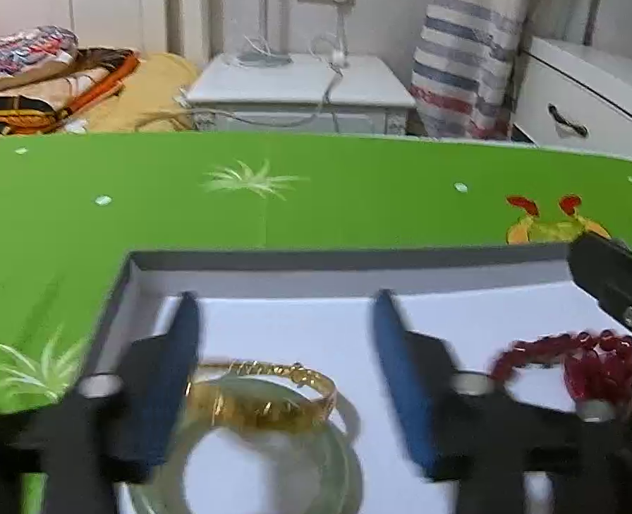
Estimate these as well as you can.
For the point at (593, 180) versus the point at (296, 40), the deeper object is the point at (296, 40).
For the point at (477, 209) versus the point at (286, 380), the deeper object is the point at (477, 209).
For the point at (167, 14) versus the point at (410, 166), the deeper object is the point at (167, 14).
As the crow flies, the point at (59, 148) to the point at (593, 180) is 518 mm.
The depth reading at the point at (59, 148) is 352 mm.
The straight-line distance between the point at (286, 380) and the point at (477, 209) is 217 mm.
